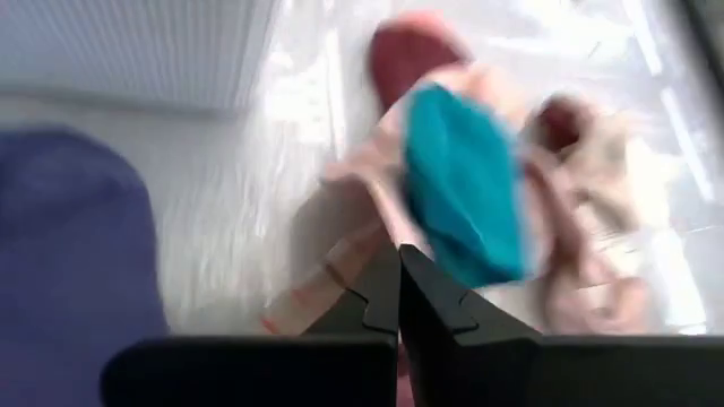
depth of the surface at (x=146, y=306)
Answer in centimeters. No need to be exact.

16 cm

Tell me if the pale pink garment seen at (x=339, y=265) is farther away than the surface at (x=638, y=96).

no

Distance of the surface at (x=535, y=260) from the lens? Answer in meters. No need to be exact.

0.22 m

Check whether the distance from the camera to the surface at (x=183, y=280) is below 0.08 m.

no

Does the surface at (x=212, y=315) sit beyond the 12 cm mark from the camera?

yes

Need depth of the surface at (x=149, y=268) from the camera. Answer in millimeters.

161 mm

